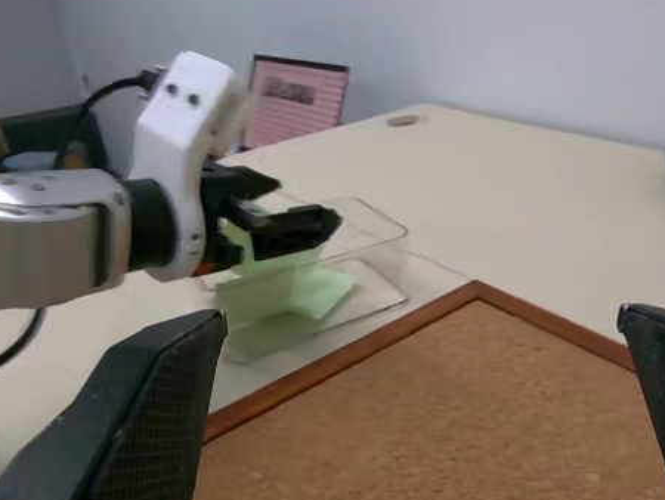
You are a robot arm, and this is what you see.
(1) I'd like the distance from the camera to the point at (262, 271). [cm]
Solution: 37.5 centimetres.
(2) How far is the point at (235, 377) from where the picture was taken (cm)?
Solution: 35.1 centimetres.
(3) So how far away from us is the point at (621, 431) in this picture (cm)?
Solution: 26.7 centimetres.
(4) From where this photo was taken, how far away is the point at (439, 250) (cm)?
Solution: 48.6 centimetres.
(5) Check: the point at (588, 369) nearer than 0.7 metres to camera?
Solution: Yes.
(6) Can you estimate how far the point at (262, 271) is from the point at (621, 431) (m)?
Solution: 0.225 metres.
